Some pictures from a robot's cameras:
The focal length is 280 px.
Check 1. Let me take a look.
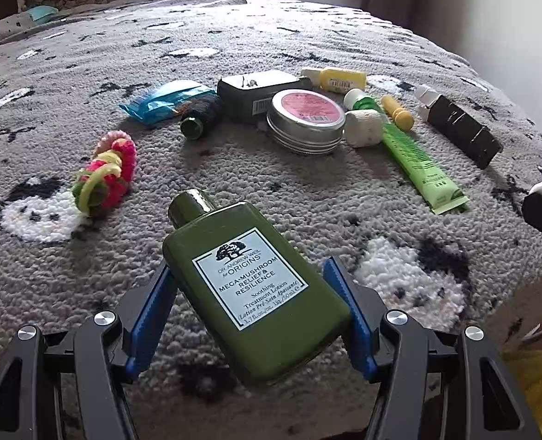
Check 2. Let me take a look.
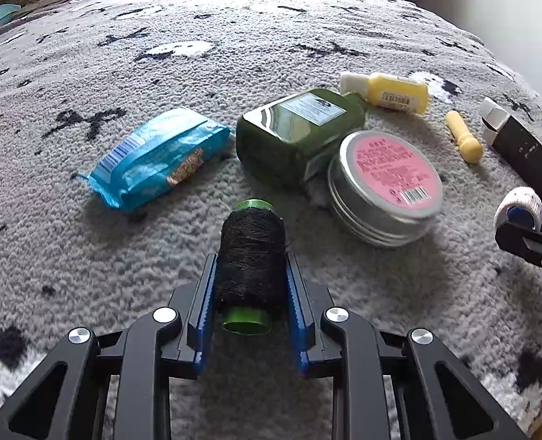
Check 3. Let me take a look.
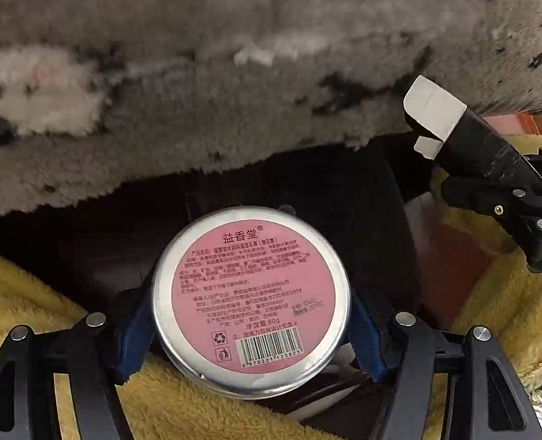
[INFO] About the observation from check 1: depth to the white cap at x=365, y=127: 22 cm
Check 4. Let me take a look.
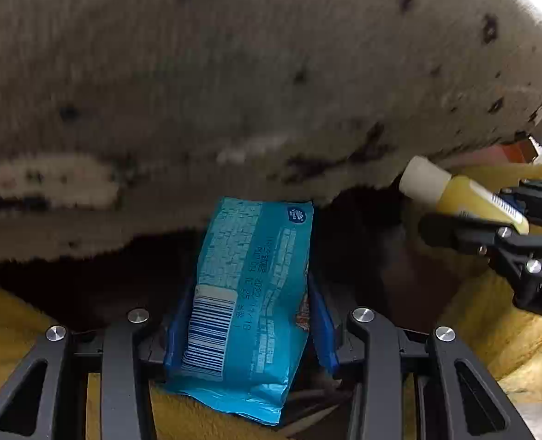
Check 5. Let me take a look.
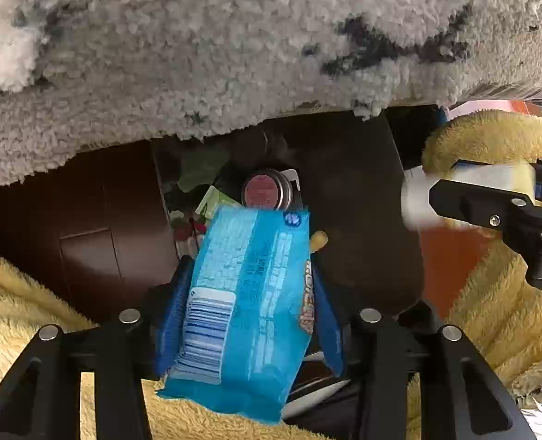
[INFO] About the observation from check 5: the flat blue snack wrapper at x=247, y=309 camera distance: 9 cm
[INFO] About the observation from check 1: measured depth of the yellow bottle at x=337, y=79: 30 cm
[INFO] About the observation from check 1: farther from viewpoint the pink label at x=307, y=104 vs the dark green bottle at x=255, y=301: the pink label
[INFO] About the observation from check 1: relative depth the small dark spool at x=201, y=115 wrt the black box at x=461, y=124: -5 cm
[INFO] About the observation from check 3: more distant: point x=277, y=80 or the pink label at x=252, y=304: point x=277, y=80
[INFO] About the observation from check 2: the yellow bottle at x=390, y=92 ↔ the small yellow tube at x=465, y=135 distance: 8 cm
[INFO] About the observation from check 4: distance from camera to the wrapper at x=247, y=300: 9 cm
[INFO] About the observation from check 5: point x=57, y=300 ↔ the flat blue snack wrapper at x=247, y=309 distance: 28 cm
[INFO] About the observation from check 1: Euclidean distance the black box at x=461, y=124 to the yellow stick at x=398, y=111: 8 cm
